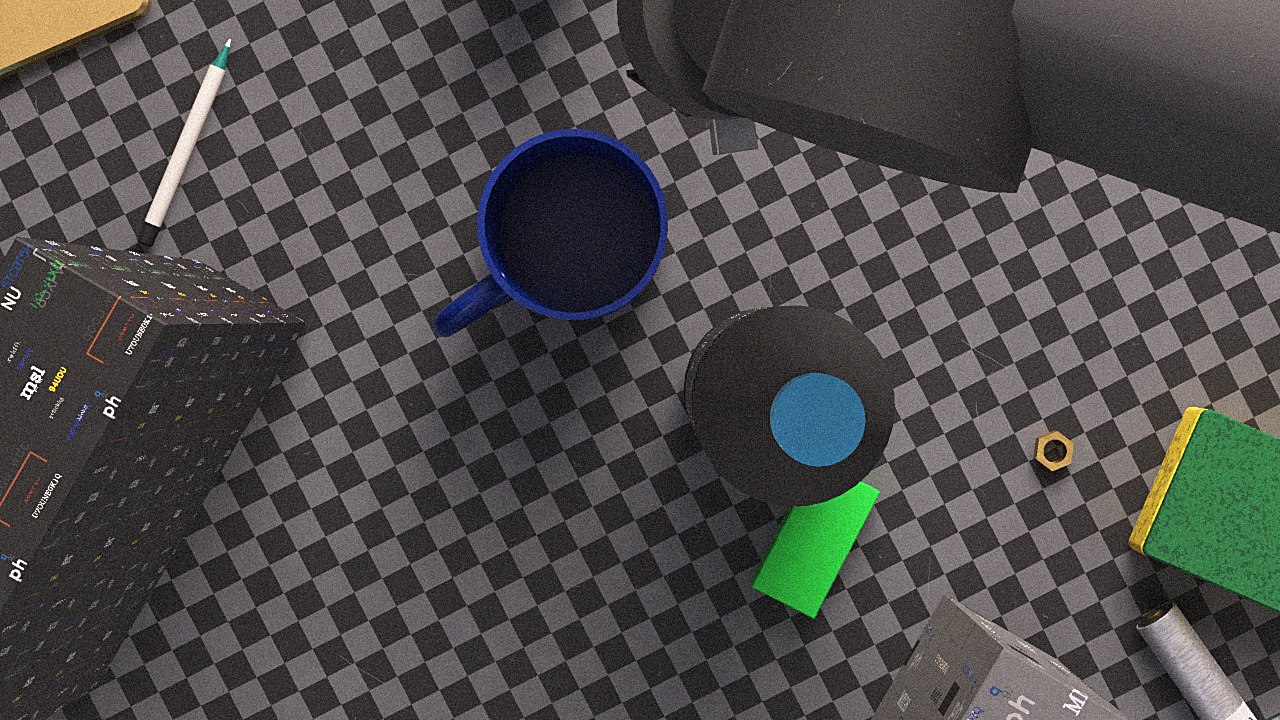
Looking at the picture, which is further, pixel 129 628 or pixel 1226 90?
pixel 129 628

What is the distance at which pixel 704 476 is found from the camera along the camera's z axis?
39.90 inches

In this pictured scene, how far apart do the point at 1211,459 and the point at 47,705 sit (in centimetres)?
51.4

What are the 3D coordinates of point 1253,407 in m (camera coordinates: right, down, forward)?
(0.283, 0.022, 1.013)

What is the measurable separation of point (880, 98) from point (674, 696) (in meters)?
0.493

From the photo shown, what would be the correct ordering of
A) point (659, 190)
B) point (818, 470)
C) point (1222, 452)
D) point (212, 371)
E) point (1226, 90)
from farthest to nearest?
point (1222, 452) > point (659, 190) > point (212, 371) > point (818, 470) > point (1226, 90)

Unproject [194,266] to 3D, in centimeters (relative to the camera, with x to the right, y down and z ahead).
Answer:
(-19.7, -4.1, 96.7)

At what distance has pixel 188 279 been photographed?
896mm

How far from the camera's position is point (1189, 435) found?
3.235 ft

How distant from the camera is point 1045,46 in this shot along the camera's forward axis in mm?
587

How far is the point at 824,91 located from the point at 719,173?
1.410 ft

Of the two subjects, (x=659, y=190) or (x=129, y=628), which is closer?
(x=659, y=190)

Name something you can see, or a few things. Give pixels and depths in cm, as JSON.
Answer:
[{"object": "mug", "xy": [565, 230], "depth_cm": 100.7}, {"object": "pen", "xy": [184, 148], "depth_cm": 100.3}]

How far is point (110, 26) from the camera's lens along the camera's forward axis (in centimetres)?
99.9

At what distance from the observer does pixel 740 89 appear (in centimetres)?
59.7

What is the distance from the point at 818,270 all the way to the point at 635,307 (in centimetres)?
8.6

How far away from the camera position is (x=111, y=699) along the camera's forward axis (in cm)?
101.5

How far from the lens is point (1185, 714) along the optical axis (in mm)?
1015
